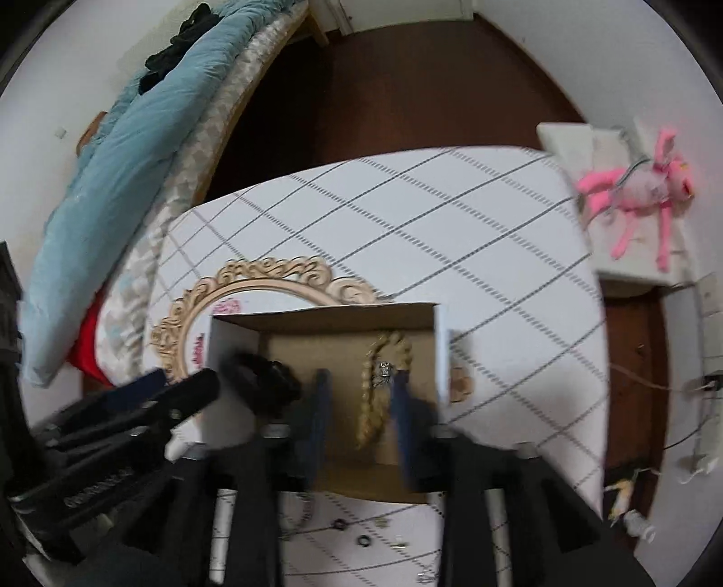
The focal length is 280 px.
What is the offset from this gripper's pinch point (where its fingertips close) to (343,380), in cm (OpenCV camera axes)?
(-1.5, 2.6, 10.1)

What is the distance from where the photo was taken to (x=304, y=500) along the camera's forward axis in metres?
0.213

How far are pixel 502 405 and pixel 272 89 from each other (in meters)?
1.792

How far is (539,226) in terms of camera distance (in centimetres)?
21.1

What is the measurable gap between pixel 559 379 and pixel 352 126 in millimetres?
1076

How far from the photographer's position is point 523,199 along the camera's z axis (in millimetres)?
222

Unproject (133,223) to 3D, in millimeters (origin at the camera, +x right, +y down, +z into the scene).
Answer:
(-414, -153, 367)

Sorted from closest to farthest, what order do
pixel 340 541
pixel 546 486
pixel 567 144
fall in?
pixel 546 486
pixel 340 541
pixel 567 144

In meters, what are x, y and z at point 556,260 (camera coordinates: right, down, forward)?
(0.174, -0.041, 0.200)

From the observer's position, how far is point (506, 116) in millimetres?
748

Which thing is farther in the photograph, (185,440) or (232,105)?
(232,105)

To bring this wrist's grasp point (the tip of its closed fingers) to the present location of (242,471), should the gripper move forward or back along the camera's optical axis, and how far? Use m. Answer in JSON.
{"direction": "back", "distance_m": 0.065}

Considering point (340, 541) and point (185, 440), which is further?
point (185, 440)

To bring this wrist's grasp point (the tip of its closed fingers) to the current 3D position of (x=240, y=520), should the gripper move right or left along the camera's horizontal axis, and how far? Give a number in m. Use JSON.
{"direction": "left", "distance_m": 0.029}

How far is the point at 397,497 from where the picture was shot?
135 mm

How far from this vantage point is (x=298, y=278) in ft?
0.887

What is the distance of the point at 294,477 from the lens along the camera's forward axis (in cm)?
7.0

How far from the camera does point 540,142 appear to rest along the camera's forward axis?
693mm

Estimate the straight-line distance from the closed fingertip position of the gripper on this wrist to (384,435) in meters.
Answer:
0.106

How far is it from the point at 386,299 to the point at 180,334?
26.7 cm

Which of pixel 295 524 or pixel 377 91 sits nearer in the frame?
pixel 295 524

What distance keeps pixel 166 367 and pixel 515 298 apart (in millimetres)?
411

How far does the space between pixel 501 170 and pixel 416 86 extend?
3.409 ft

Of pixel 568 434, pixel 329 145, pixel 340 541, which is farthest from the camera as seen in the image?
pixel 329 145

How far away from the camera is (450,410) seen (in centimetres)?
20.1

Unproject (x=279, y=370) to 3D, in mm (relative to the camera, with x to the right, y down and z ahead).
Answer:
(-68, 54, 225)

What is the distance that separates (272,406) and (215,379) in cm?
9.2
